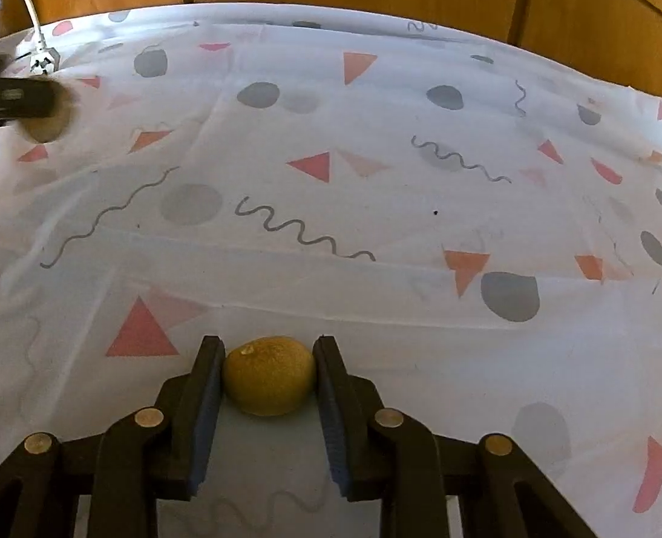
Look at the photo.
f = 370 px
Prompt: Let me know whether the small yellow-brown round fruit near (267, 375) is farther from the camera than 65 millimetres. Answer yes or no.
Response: Yes

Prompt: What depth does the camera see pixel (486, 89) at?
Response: ~250 millimetres

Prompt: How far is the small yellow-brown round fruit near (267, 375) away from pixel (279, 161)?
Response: ~128 millimetres

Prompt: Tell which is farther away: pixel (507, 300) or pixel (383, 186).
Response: Pixel (383, 186)

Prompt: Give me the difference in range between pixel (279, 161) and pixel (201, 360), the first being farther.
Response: ~95 millimetres

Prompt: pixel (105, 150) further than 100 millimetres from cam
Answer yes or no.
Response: Yes

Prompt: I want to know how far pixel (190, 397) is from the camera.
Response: ~83 millimetres

